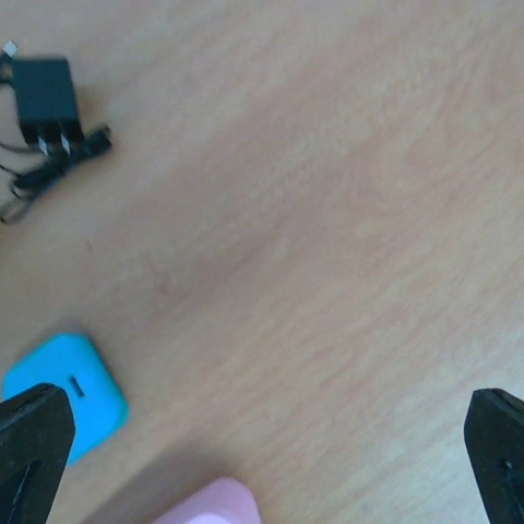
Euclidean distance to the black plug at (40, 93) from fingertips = 10 in.
